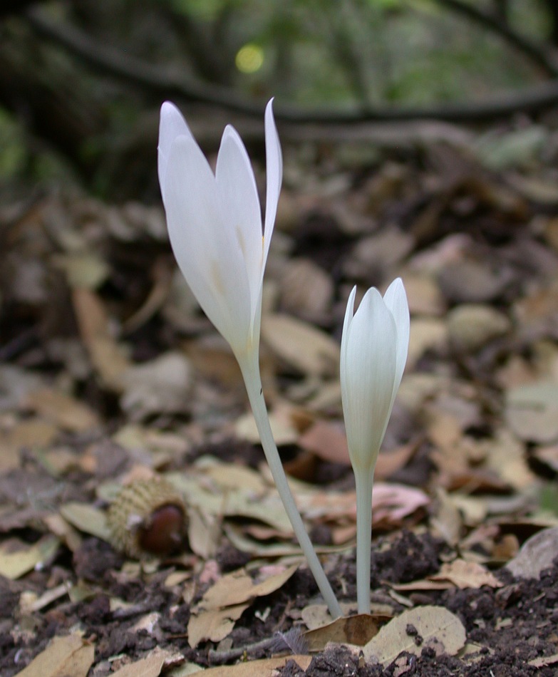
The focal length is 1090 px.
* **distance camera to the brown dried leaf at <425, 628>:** 229 mm
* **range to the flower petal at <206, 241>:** 213 mm
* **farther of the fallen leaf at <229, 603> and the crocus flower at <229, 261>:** The fallen leaf
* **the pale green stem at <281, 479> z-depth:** 229 mm
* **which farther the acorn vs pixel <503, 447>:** Pixel <503, 447>
